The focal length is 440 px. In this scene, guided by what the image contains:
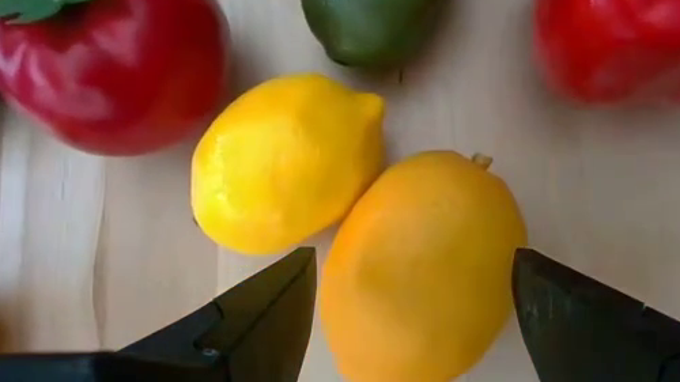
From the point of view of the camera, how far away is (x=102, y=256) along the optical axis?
18.9cm

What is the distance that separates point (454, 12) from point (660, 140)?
0.302ft

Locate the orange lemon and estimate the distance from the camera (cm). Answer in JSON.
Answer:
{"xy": [419, 269], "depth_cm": 11.2}

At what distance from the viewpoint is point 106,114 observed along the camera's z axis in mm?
141

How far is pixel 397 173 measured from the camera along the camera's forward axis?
12.6 cm

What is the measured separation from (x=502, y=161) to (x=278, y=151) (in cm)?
8.7

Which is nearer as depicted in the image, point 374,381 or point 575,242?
point 374,381

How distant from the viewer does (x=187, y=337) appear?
0.209ft

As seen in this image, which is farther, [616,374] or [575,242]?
[575,242]

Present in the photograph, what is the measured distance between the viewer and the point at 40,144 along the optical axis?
0.656 feet

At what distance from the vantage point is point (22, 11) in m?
0.13

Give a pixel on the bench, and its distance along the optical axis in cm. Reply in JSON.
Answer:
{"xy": [676, 197], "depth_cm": 14.9}

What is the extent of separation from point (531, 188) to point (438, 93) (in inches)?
2.01

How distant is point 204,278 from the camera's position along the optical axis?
0.18m

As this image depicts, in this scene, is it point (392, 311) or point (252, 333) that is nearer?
point (252, 333)

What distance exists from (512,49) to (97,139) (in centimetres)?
15.1

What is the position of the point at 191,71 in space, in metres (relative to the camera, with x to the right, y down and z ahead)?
(-0.047, -0.038, 0.145)

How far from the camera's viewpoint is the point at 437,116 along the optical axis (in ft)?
0.56

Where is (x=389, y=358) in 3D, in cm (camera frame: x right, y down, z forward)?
(1.3, 4.3, 11.3)
